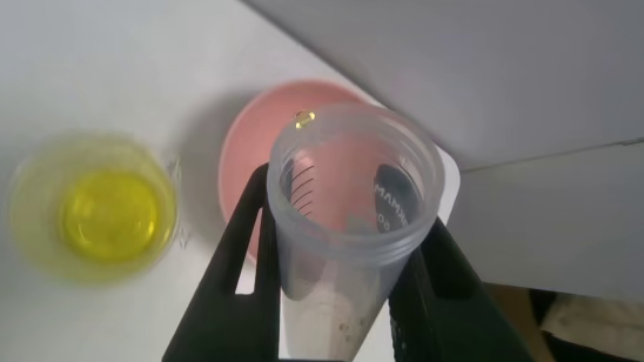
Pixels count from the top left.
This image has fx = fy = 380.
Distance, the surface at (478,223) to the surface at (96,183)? Approximately 48.5 centimeters
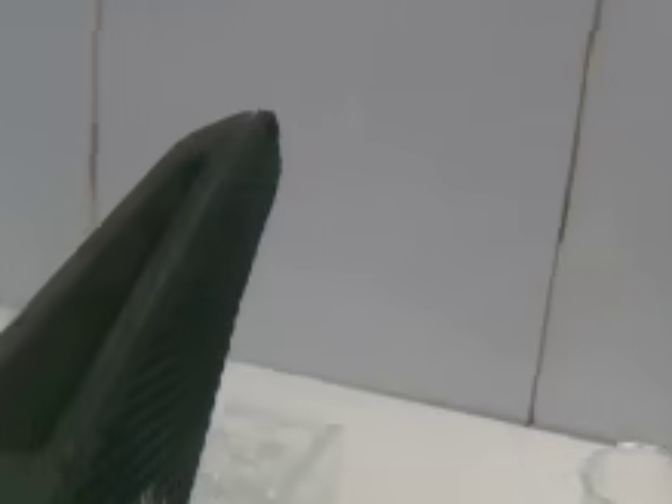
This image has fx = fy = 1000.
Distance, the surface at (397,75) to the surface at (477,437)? Approximately 28.8 centimeters
